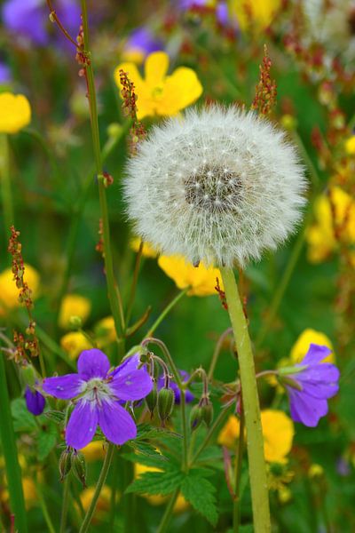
Operator: Depth order question: does the purple flower near <100, 397> come after the yellow flower near <161, 86> going away from the camera? Answer yes or no.
Robot: no
Operator: Distance of the hairy stem near <248, 406> from the lens (inches)?
Robot: Depth: 12.7 in.
Operator: Give the depth of the thin stalk near <238, 475> relative to the camera. [inches]
Robot: It's 13.5 in away.
Operator: I'd like the distance from the camera to the dandelion seed near <216, 187>. [inches]
Robot: I'd say 13.0 in.
Operator: Taking depth into account, what's the distance between the yellow flower near <161, 86> and the thin stalk near <238, 475> (inches)?
Robot: Just about 5.0 in.
Operator: Q: distance between the hairy stem near <248, 406> and the purple flower near <100, 397> (inches)?
Robot: Best guess: 1.5 in.
Operator: am i right that the spot at <209, 279> is further from camera than the spot at <79, 395>
Answer yes or no.
Robot: yes
Operator: How far is it from the dandelion seed near <216, 187> over to the spot at <240, 152> (inches)?
Robot: Just about 0.6 in.
